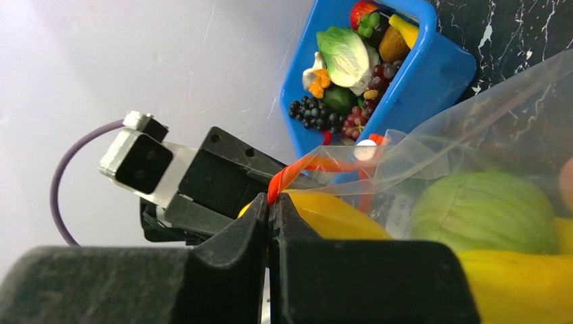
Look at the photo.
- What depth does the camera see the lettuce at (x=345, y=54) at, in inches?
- 20.7in
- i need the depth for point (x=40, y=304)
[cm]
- 3.0cm
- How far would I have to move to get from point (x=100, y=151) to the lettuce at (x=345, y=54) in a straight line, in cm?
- 54.8cm
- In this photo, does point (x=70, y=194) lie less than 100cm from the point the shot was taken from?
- yep
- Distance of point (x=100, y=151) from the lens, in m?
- 0.631m
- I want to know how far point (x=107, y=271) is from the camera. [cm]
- 3.2cm
